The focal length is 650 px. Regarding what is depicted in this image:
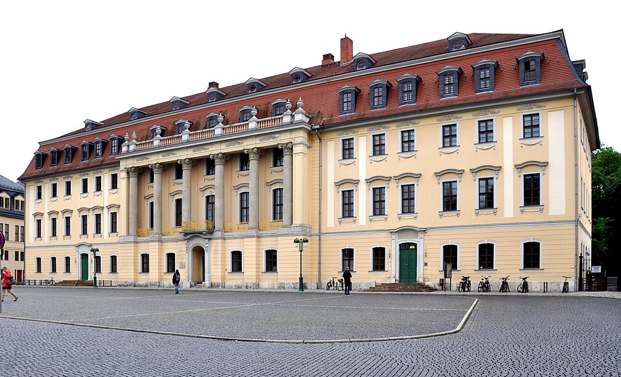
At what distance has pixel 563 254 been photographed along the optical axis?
117ft

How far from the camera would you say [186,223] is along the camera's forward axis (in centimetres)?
4878

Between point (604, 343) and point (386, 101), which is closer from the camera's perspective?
point (604, 343)

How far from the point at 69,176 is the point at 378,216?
32.2 metres

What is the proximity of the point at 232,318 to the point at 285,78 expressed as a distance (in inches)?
1389

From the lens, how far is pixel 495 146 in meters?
38.2

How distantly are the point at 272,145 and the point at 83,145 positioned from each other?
23016 millimetres

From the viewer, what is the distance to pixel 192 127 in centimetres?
5138

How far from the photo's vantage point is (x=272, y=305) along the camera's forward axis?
26743 mm

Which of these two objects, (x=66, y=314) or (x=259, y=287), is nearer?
(x=66, y=314)

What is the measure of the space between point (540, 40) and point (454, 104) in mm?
5990

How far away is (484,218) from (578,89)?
8.80m

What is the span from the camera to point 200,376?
10.2 metres

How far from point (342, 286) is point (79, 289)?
64.1ft

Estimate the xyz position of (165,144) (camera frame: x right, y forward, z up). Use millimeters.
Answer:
(-11356, 50906, 3446)

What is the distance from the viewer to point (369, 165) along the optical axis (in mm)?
42495

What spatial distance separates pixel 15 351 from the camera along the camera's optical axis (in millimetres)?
12918

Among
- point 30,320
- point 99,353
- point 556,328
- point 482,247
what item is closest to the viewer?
point 99,353

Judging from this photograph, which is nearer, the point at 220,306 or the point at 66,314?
the point at 66,314

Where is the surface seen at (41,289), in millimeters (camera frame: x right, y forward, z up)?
(-19984, 48411, -7475)

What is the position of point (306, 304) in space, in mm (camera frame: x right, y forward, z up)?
(-184, 27522, -4860)

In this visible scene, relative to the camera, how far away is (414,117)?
1599 inches

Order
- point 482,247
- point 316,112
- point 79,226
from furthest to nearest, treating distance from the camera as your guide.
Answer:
point 79,226 > point 316,112 > point 482,247
